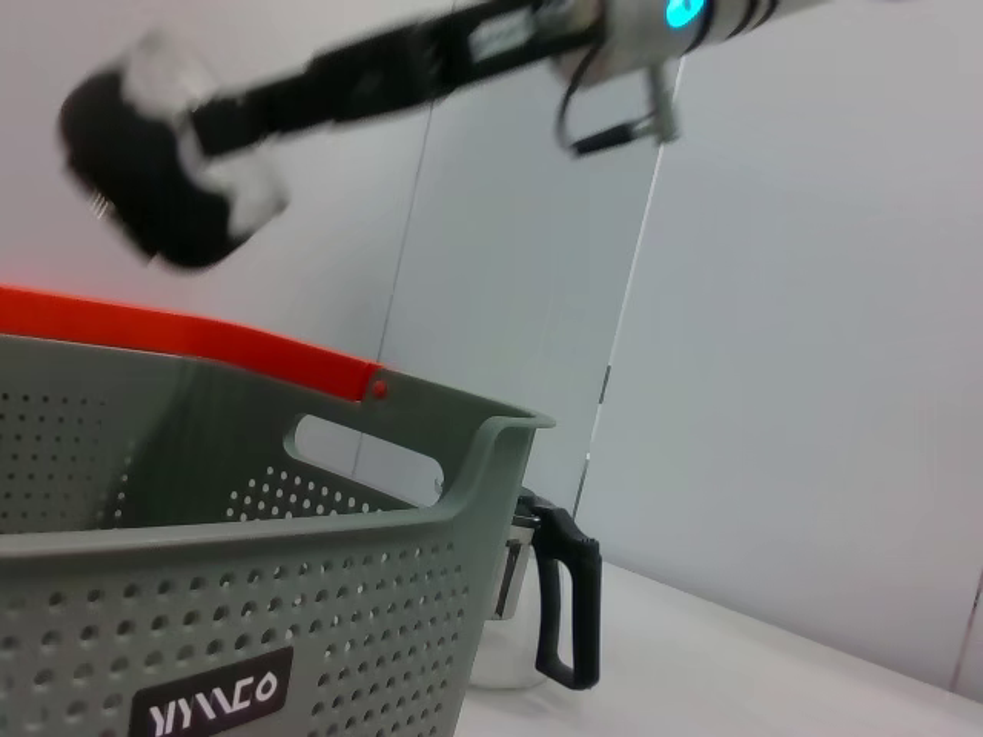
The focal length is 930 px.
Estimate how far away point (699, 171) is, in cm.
96.1
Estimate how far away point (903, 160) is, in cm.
86.8
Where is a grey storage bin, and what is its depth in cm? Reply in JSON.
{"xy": [203, 582], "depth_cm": 26.7}
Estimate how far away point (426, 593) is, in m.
0.360
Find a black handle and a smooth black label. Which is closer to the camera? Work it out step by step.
Black handle: pixel (558, 541), depth: about 58.3 cm
Smooth black label: pixel (220, 699), depth: about 28.1 cm
Compare the depths: 28.1 < 58.3
Closer to the camera: smooth black label
